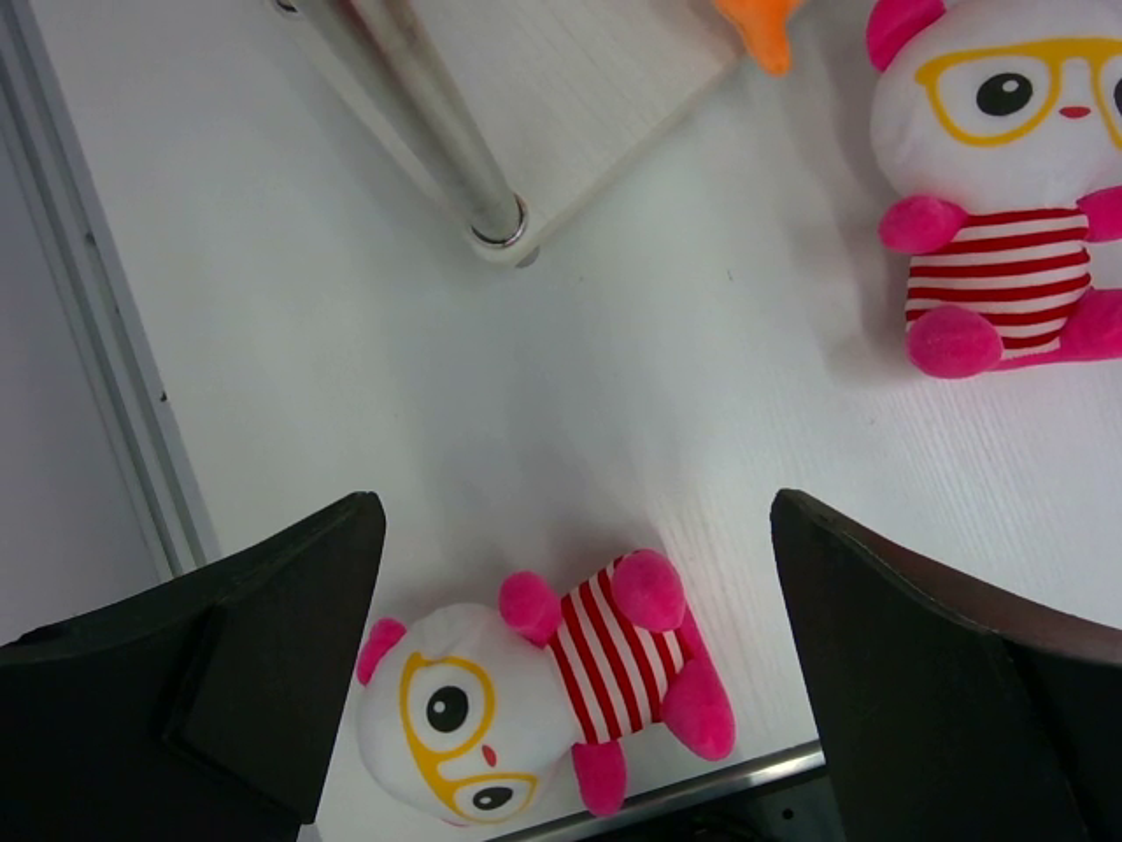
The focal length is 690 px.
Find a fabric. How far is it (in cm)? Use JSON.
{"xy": [617, 667], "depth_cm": 34.2}
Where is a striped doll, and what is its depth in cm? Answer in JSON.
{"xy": [481, 693], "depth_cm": 32.8}
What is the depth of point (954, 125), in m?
0.314
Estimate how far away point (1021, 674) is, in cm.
6.5
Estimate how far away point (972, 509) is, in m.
0.389
